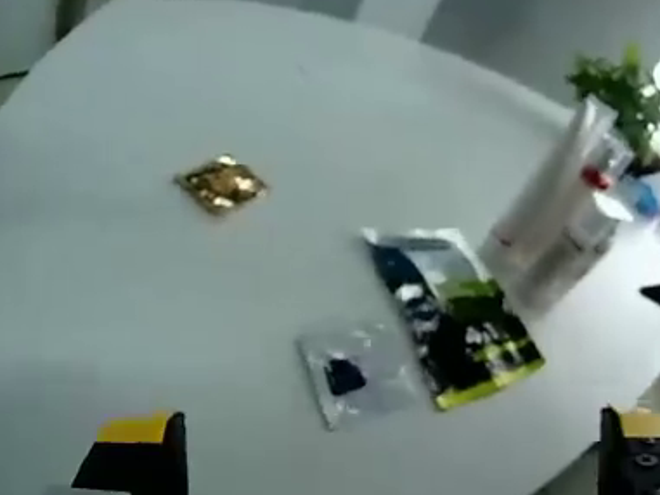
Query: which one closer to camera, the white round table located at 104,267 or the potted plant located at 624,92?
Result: The white round table
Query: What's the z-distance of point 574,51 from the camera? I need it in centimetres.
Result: 193.0 cm
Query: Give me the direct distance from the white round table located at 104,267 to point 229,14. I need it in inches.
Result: 29.1 in
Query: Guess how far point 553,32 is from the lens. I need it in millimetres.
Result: 2020 mm
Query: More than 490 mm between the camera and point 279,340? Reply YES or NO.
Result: NO
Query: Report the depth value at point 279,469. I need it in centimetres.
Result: 16.2 cm
